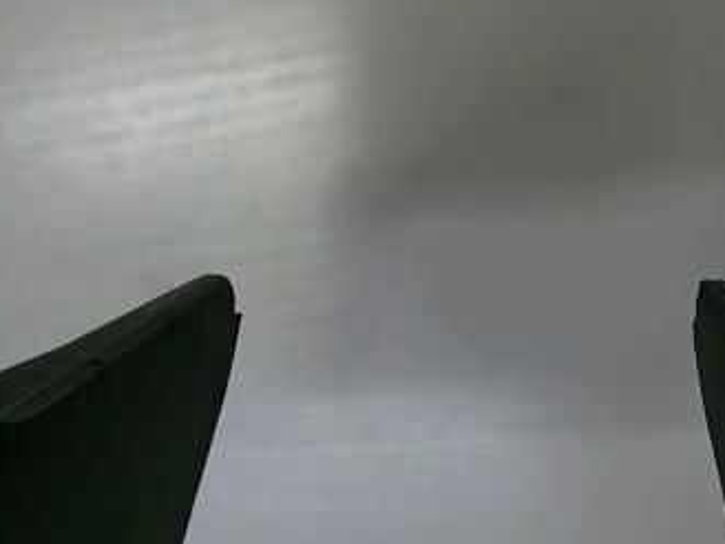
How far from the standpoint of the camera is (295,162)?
0.190 m

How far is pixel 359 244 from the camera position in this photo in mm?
193

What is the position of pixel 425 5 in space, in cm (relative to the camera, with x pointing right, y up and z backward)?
(1.3, 5.4, -17.3)

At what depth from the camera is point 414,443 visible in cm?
20.7

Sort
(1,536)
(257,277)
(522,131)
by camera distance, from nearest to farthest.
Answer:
1. (1,536)
2. (522,131)
3. (257,277)

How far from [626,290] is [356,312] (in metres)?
0.060

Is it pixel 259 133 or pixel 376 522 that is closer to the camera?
pixel 259 133

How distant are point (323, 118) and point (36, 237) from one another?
73 mm

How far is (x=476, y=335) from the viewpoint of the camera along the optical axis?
19.5 cm

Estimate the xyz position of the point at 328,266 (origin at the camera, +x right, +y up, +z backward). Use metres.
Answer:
(-0.007, 0.001, -0.196)

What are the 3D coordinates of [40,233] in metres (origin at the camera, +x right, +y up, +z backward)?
(-0.071, 0.009, -0.207)

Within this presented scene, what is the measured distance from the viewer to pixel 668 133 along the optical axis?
171 mm

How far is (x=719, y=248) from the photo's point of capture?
17.7 centimetres

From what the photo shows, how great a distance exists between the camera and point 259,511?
22.1cm

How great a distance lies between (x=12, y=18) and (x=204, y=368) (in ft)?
0.320

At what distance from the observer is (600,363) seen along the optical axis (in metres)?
0.191

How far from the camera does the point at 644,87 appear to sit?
0.555 ft

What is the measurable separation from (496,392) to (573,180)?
0.172ft

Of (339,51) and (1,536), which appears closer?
(1,536)

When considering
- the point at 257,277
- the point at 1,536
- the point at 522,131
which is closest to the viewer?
the point at 1,536

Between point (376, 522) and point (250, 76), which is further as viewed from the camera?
point (376, 522)

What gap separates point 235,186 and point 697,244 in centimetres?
10.1
